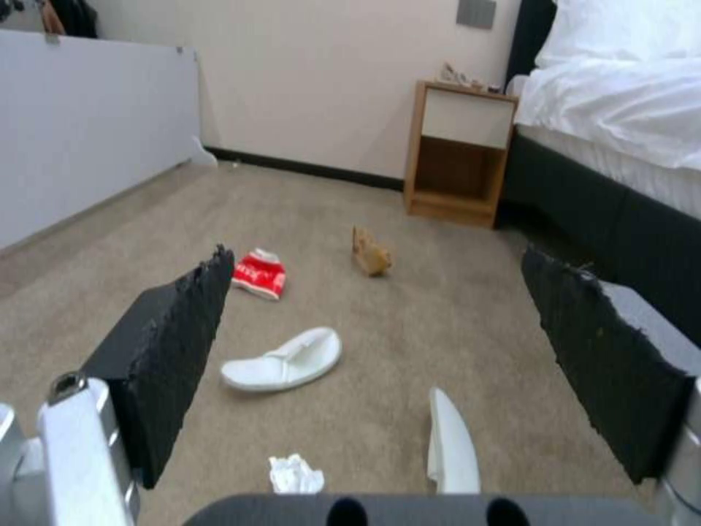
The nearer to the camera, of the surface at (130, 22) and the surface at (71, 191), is the surface at (71, 191).
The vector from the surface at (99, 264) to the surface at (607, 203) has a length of 137.6 cm.
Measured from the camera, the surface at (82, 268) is 94.2 cm away.
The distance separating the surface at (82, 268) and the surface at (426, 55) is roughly 155.1 cm.
